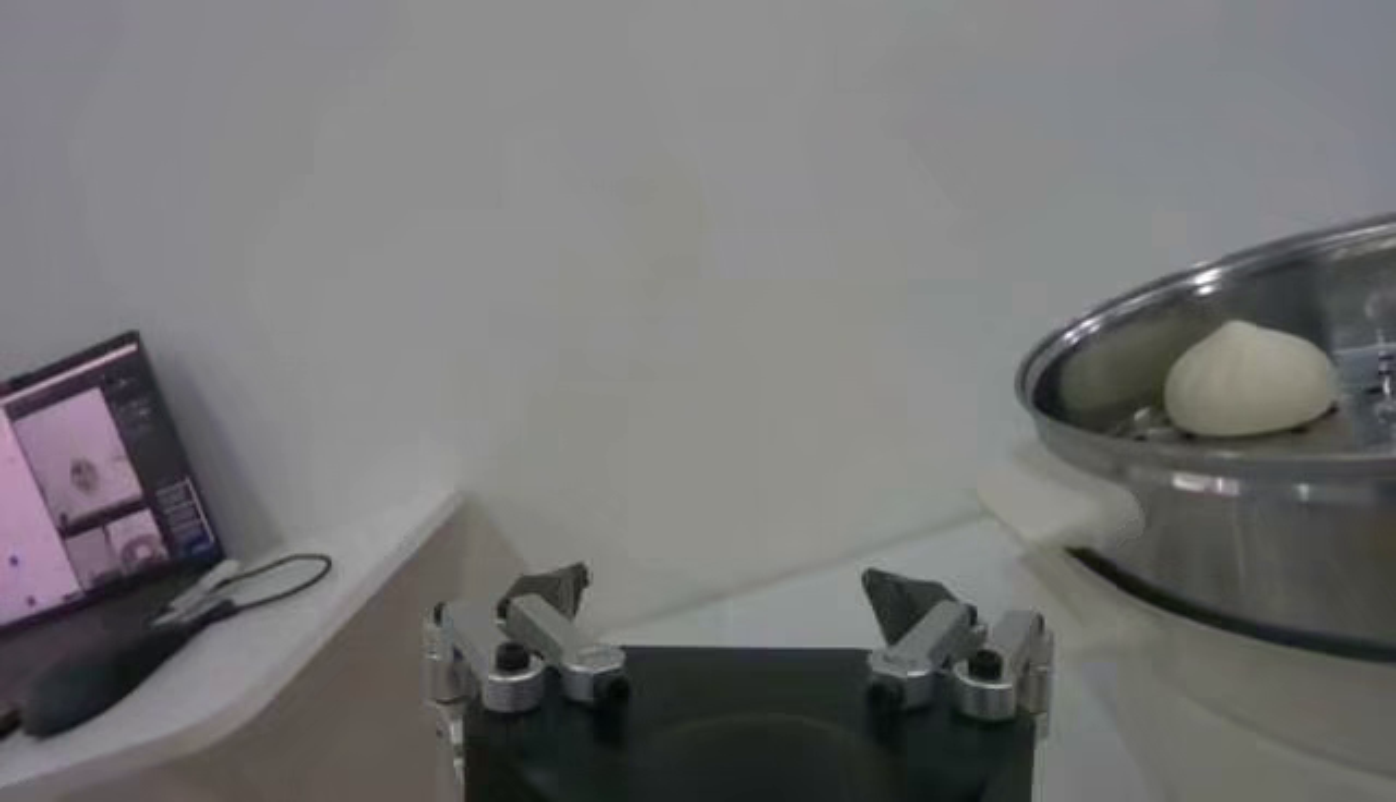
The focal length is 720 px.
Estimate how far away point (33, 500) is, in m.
0.724
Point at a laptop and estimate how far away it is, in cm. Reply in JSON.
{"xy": [110, 541], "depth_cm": 72.1}
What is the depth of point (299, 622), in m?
0.501
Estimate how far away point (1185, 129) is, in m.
0.579
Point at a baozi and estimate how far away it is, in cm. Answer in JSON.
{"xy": [1253, 380], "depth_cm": 36.9}
